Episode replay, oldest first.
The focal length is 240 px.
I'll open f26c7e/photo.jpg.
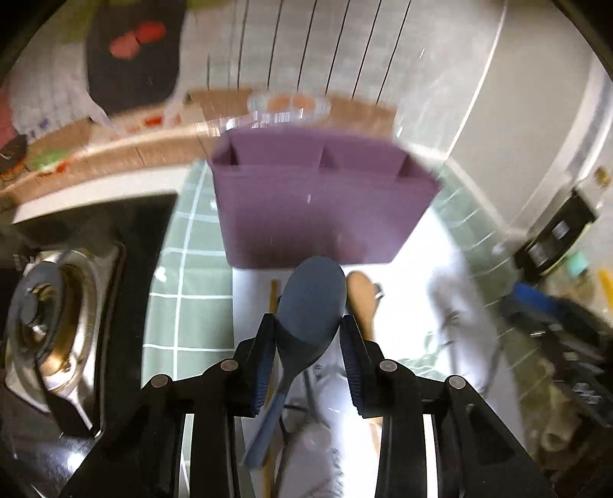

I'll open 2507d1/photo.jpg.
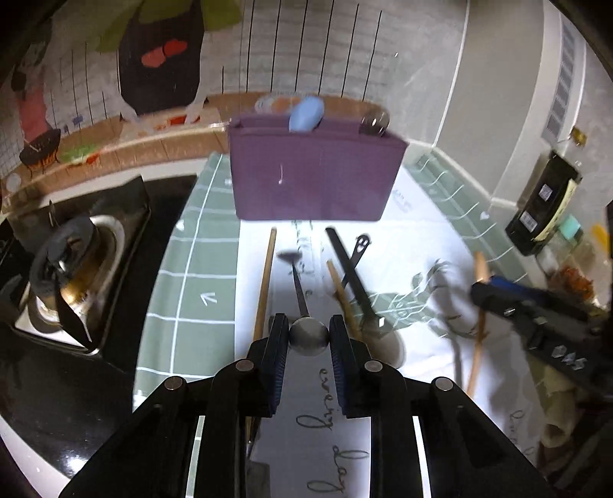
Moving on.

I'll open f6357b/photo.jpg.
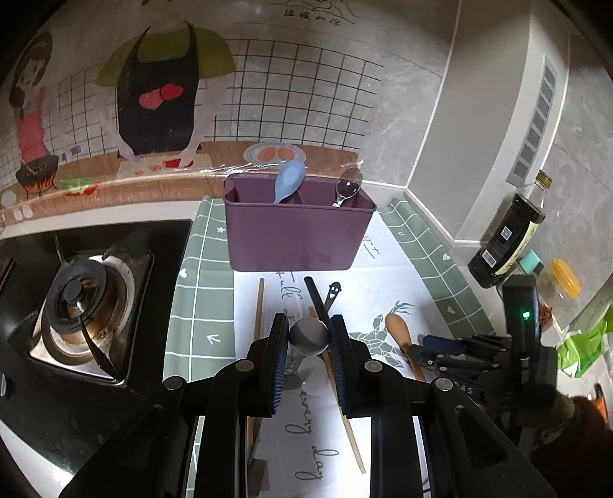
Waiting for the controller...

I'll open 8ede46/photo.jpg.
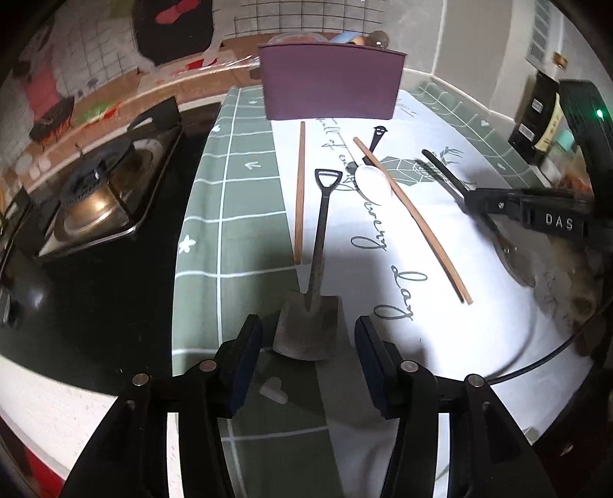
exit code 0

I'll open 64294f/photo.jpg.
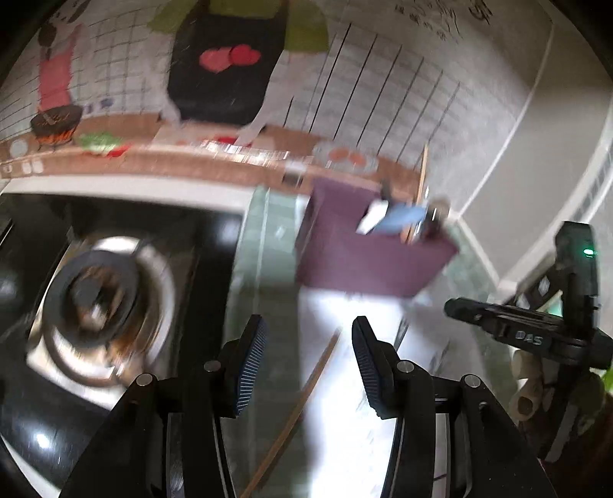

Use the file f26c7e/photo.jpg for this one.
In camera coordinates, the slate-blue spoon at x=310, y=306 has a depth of 121 mm.
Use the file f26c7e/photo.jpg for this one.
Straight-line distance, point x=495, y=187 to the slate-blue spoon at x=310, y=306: 374 mm.
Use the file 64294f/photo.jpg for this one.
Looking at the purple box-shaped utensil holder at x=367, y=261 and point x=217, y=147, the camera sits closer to the purple box-shaped utensil holder at x=367, y=261.
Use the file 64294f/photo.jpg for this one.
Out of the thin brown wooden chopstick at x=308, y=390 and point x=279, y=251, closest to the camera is the thin brown wooden chopstick at x=308, y=390.
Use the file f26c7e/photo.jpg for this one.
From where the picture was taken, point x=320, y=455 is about 133 mm away.
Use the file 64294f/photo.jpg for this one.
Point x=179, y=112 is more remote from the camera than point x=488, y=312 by 123 mm.
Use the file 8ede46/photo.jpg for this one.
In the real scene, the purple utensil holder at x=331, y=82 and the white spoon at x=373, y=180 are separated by 156 mm, point to point.
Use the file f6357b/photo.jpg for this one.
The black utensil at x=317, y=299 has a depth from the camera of 306 mm.
